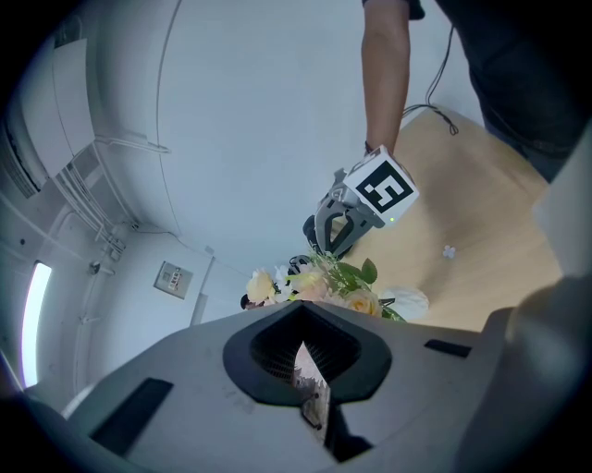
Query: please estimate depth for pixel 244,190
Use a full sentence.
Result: The distance between the lens and pixel 244,190 is 1.08 m.
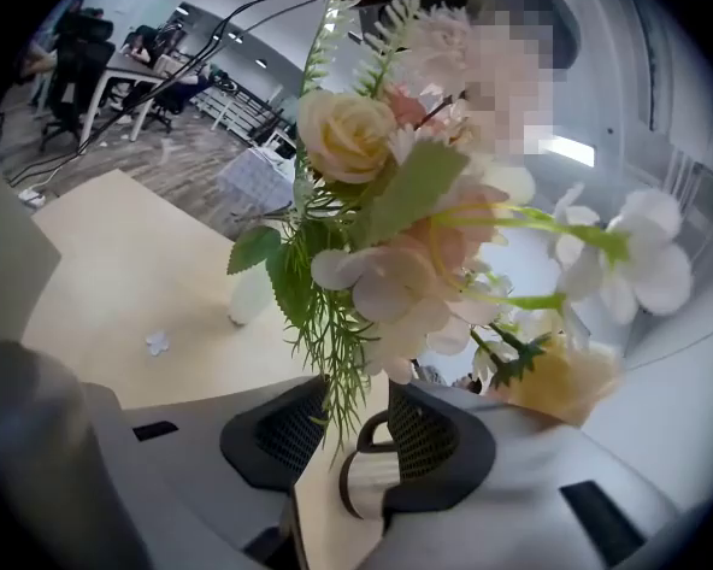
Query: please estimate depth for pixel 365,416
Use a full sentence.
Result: The distance between the lens and pixel 365,416 is 0.33 m.
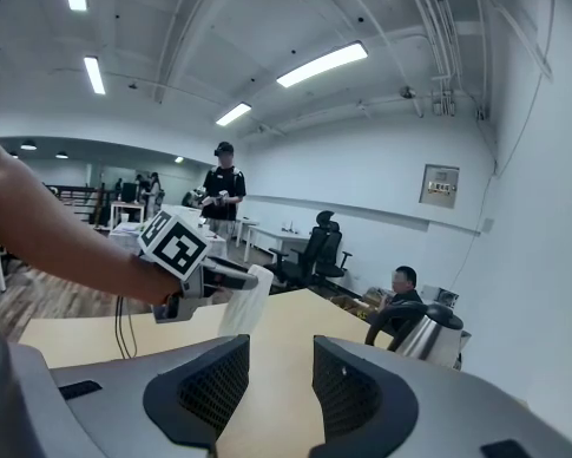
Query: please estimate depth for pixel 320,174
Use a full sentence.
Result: The distance between the lens and pixel 320,174 is 3.37 m.
